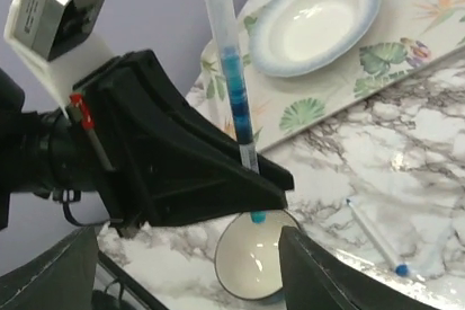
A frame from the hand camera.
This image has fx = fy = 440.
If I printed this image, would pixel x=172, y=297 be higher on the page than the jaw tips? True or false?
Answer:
false
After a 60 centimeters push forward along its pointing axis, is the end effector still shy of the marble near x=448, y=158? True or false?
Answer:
false
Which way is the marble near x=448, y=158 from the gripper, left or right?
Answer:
right
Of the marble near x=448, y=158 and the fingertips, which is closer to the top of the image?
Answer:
the marble near x=448, y=158
